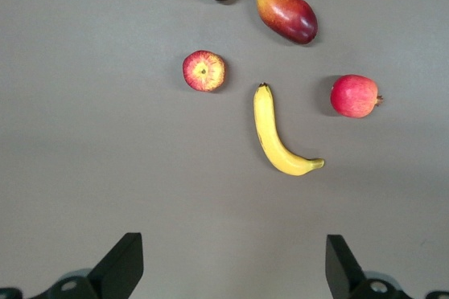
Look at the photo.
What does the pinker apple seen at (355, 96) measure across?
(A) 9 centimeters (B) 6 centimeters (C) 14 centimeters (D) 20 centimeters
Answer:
A
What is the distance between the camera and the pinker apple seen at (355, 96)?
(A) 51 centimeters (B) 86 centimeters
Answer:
A
